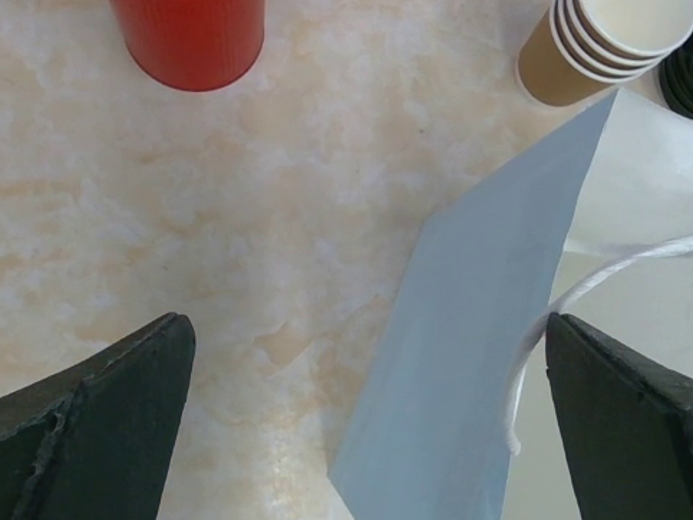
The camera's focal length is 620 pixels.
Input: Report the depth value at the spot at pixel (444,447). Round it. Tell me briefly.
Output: Estimated at 0.25 m.
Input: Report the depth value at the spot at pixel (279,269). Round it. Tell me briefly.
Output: Estimated at 0.47 m.
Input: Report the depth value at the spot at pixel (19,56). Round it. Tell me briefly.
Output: Estimated at 0.46 m.
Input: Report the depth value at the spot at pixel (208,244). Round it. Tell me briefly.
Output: Estimated at 0.46 m.
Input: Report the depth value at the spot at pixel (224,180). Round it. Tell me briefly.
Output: Estimated at 0.47 m.
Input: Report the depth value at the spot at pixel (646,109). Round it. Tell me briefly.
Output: Estimated at 0.23 m.
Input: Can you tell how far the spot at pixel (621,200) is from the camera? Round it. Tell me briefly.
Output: Estimated at 0.26 m.
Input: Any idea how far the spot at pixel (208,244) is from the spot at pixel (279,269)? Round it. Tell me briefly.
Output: ~0.05 m
